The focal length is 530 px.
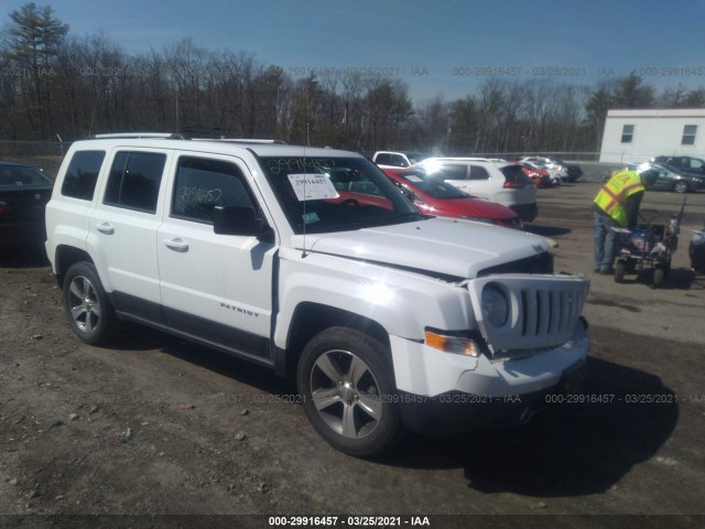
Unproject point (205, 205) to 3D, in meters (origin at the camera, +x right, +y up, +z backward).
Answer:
(-1.18, 0.47, -4.25)

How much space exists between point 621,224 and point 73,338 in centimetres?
826

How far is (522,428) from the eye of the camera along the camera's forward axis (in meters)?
3.91

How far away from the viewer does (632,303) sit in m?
7.48

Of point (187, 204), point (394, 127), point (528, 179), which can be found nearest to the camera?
point (187, 204)

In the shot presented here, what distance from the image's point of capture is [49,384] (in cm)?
455

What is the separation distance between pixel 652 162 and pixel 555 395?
1339 inches

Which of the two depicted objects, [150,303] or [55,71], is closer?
[150,303]

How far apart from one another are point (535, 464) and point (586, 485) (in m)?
0.32

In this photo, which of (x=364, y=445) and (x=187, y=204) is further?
(x=187, y=204)

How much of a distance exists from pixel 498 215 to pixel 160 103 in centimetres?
1838

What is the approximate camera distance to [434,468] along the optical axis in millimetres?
3412

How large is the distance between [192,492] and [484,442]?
78.3 inches

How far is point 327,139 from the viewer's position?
7.92m

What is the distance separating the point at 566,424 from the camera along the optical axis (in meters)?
4.02

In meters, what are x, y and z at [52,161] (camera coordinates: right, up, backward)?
(-13.48, 4.63, -23.70)

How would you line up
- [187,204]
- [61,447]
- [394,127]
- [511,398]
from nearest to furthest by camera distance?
[511,398] → [61,447] → [187,204] → [394,127]

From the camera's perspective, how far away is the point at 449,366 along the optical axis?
9.56 ft

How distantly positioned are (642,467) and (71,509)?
3.54 meters

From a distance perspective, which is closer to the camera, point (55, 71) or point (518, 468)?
point (518, 468)

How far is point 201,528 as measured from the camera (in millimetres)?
2834

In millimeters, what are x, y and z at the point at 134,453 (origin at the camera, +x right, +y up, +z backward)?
(-1455, -1264, -3529)

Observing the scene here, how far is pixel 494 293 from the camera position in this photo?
3121mm
